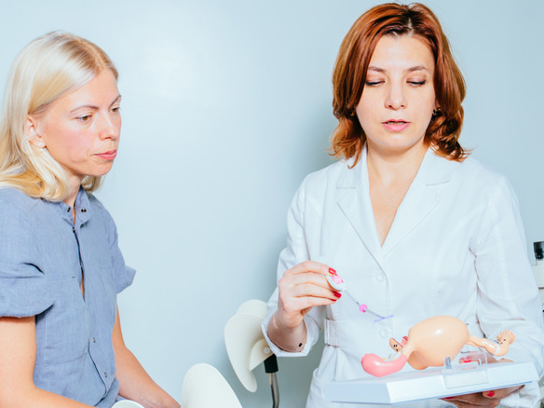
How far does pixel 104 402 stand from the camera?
4.32 feet

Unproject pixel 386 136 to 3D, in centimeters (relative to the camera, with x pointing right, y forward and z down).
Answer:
(25, 129, -15)

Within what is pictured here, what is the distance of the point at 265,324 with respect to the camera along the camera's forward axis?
1.38 m

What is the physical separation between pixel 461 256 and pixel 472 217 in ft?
0.28

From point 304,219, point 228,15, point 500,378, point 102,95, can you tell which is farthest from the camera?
point 228,15

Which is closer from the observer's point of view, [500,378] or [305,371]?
[500,378]

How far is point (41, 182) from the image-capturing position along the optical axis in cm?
120

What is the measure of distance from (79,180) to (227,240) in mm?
687

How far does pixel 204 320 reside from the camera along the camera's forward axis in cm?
189

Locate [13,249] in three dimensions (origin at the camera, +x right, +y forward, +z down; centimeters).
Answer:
(-46, 105, 8)

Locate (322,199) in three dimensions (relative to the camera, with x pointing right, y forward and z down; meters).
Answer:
(0.12, 1.44, -0.01)

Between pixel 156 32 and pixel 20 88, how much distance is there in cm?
67

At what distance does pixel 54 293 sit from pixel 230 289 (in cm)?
84

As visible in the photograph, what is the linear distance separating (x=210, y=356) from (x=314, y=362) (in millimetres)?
353

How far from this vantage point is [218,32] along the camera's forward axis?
182 centimetres

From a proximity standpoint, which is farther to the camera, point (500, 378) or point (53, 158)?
point (53, 158)

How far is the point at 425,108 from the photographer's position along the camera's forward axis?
1279 mm

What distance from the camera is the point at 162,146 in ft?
5.89

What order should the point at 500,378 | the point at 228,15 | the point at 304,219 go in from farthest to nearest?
the point at 228,15 → the point at 304,219 → the point at 500,378

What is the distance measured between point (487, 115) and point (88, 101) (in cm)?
146

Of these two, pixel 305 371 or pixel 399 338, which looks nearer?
pixel 399 338

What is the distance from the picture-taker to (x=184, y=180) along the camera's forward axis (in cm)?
183

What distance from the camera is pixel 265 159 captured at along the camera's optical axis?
1896 millimetres
